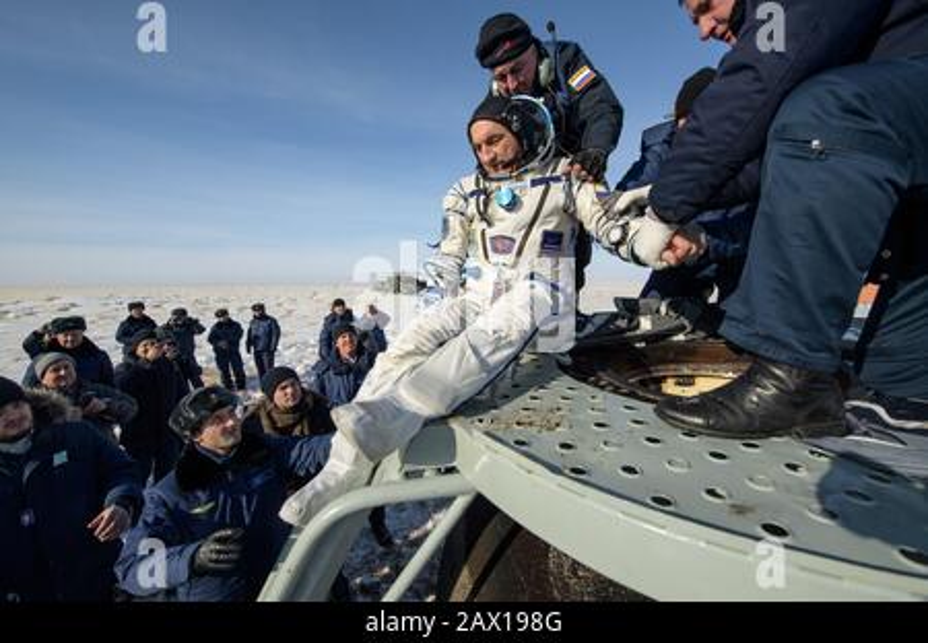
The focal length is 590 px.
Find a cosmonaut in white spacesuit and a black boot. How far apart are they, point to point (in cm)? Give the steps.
Cosmonaut in white spacesuit: at (491, 299), depth: about 171.7 cm
Black boot: at (764, 404), depth: about 101.8 cm
Offset in the image plane: about 48.1 cm
Depth offset = 171.7 - 101.8 = 69.9 cm
Straight-line distance = sqrt(offset in the image plane^2 + depth offset^2) = sqrt(48.1^2 + 69.9^2) = 84.9 cm
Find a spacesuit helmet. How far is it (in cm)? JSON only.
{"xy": [520, 126], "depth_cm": 175.4}
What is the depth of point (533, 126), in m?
1.774
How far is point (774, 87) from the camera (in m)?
0.996
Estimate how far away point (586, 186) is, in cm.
180.7
